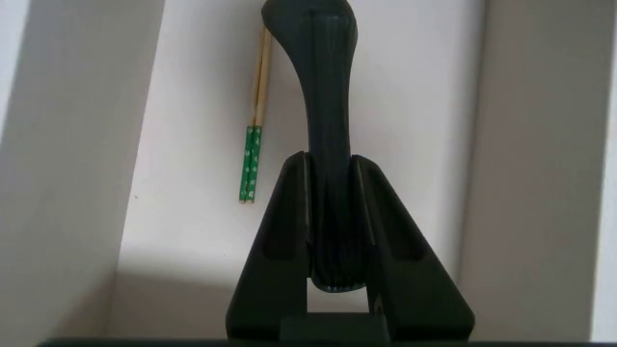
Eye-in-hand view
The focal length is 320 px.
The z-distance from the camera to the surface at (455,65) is 31 centimeters.
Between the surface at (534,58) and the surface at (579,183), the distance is 10 centimeters.
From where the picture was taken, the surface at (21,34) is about 17 centimeters away.
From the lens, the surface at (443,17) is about 32 centimeters away.
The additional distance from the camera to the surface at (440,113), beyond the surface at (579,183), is 13 centimeters.
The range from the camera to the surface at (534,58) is 23 centimeters.
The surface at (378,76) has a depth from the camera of 32 centimeters.
